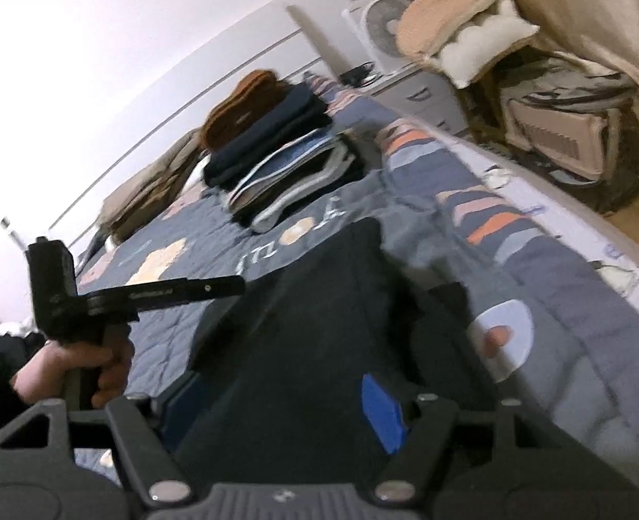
The distance between the camera and pixel 193,448 comes out to 10.6 in.
The z-distance from the camera to pixel 317,333 is 11.4 in.
The real-world distance between pixel 461,335 and pixel 343,221 is approximately 13.3 in.
The depth of pixel 85,285 is 55.9 in.
